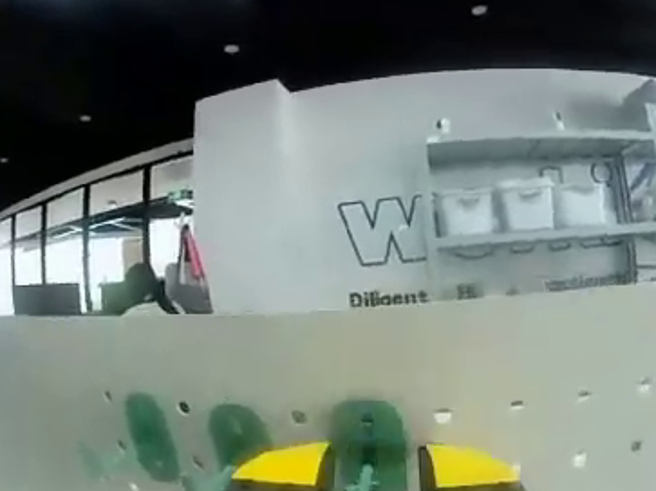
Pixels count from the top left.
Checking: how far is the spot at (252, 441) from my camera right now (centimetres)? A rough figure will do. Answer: approx. 13cm
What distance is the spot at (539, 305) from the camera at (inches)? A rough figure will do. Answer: approx. 4in
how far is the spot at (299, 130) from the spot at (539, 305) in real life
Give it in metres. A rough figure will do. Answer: approx. 2.92m
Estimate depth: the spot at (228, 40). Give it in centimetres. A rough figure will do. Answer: approx. 229cm
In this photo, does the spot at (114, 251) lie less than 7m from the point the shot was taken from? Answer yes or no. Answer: yes
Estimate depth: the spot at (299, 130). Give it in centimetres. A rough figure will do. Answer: approx. 287cm
